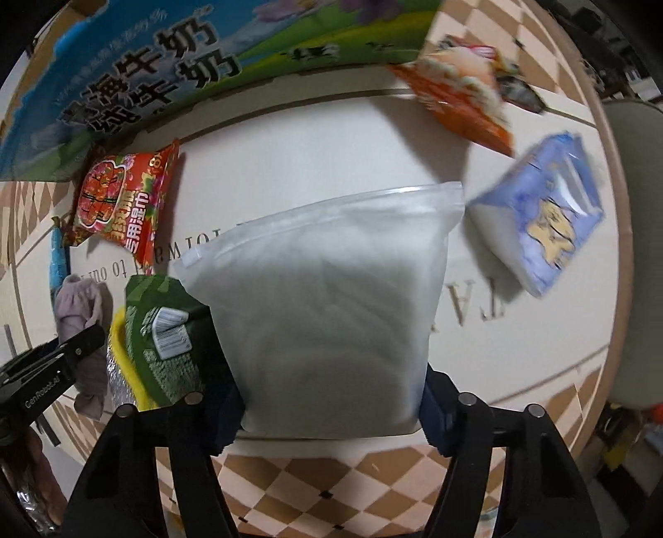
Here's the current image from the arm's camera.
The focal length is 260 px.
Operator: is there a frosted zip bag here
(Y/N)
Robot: Y
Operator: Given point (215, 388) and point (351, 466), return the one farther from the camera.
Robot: point (351, 466)
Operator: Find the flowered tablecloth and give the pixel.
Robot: no flowered tablecloth in this image
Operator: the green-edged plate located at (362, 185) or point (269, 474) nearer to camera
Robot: not in frame
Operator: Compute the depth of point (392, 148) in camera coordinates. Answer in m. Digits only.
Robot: 0.104
